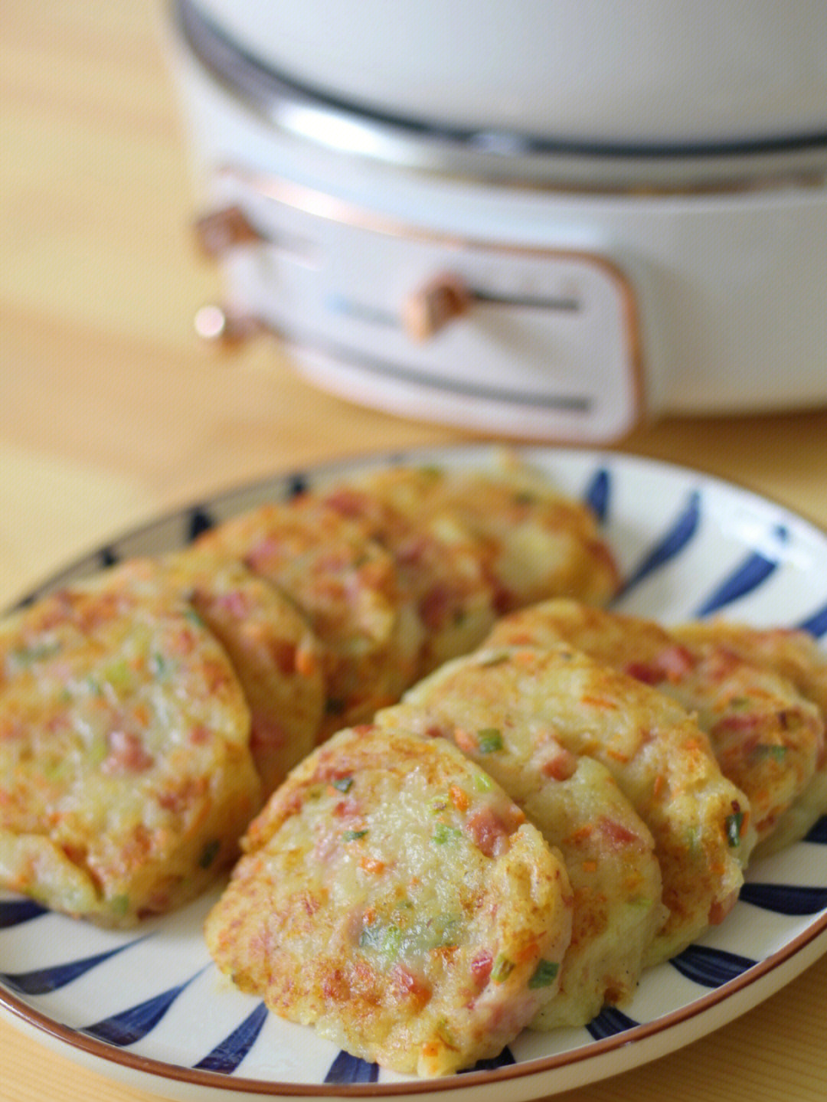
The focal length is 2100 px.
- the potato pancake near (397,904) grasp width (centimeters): 6.8
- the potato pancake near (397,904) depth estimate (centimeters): 41.5
